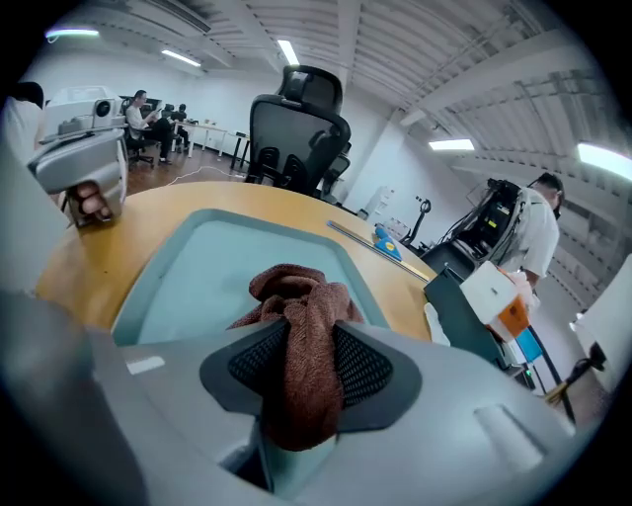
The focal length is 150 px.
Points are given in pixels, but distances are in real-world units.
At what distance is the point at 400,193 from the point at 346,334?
4.482m

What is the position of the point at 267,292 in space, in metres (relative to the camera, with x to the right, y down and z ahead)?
(-0.041, 0.038, 0.124)

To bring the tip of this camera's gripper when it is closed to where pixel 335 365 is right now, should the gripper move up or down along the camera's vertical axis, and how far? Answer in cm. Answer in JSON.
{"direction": "down", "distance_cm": 2.3}

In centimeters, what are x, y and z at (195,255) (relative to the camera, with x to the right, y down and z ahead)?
(-12.5, 0.8, 13.3)

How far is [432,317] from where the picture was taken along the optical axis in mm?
214

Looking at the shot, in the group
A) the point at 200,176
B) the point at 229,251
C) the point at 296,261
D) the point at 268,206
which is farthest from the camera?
the point at 200,176

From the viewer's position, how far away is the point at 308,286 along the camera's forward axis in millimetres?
124

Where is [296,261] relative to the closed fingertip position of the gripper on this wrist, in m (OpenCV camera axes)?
(-0.016, -0.035, 0.096)

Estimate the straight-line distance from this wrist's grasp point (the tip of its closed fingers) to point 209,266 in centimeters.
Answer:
10.7

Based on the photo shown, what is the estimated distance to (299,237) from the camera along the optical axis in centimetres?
24.7

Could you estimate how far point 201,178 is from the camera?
6.882 ft

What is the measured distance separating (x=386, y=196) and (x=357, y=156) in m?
1.272

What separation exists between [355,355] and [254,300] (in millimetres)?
99

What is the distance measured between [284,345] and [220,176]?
3.310 meters

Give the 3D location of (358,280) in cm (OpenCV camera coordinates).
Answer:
(6.6, 4.7, 21.1)

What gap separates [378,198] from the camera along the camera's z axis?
3625 millimetres

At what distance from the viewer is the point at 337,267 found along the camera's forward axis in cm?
23.3

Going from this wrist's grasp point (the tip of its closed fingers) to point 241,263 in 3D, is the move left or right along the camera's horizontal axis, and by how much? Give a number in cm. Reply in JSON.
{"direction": "left", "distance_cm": 7.3}

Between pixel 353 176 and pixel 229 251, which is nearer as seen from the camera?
pixel 229 251

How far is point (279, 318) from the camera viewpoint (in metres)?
0.103

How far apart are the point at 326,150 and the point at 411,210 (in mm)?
4175

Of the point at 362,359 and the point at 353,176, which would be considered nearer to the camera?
the point at 362,359

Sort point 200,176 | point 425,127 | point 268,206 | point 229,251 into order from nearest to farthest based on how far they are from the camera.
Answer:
point 229,251
point 268,206
point 200,176
point 425,127

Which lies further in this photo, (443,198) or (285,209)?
(443,198)

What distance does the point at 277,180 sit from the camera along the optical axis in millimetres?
707

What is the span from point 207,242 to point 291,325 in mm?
137

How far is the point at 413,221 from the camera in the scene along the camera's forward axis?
3809mm
